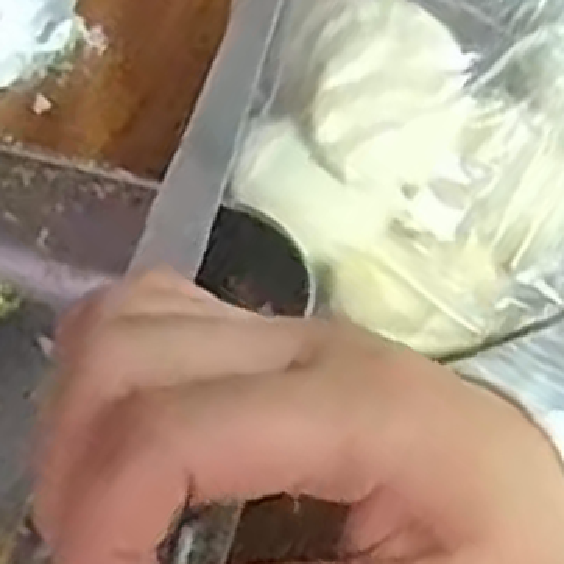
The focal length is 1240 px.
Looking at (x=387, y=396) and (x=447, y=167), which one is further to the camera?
(x=447, y=167)

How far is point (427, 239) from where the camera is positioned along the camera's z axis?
35.4 centimetres

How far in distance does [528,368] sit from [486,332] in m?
0.045

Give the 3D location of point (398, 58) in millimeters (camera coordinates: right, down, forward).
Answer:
(34, -65, 364)

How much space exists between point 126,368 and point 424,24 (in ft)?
0.629

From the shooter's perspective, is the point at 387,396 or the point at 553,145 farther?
the point at 553,145

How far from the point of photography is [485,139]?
1.180 ft

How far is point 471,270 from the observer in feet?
1.177

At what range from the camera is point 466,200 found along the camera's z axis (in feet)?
1.173

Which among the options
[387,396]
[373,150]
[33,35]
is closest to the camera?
[387,396]

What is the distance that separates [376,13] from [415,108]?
0.038 m

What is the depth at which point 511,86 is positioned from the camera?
36.6 centimetres

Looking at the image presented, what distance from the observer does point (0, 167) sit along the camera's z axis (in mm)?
357

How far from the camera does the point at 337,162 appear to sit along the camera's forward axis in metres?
0.357

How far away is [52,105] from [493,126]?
0.151 meters

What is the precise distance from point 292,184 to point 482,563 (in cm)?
14.8

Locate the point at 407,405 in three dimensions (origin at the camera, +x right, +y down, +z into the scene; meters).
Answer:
(0.023, 0.023, 0.226)

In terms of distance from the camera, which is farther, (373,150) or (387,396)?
(373,150)

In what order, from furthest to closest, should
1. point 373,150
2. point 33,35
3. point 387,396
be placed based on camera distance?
point 33,35, point 373,150, point 387,396

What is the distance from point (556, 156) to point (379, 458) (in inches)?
6.81

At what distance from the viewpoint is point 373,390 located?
22.4 centimetres

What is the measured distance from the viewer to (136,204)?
34.7cm

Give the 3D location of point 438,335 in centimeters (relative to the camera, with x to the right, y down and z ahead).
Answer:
(4.5, 1.5, 35.1)
